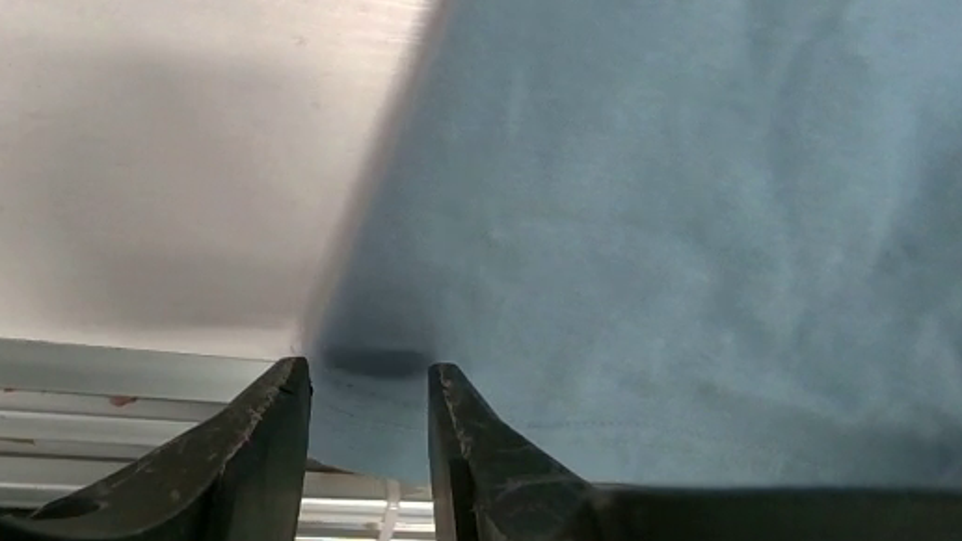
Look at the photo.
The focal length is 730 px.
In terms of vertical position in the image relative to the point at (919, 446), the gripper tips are further up.
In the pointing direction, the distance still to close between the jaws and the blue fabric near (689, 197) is 1 inch.
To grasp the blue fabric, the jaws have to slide right.
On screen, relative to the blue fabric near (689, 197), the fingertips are lower.
